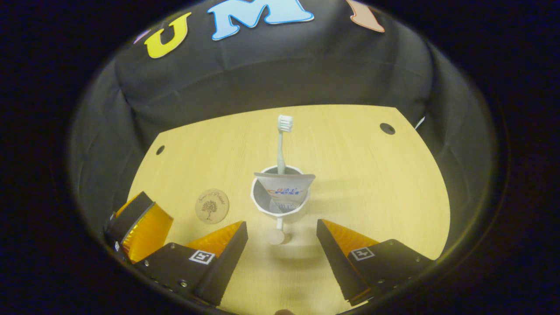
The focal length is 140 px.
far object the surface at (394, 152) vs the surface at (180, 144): The surface at (180, 144)
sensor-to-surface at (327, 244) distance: 106mm
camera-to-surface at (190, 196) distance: 281mm
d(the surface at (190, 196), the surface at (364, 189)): 387mm
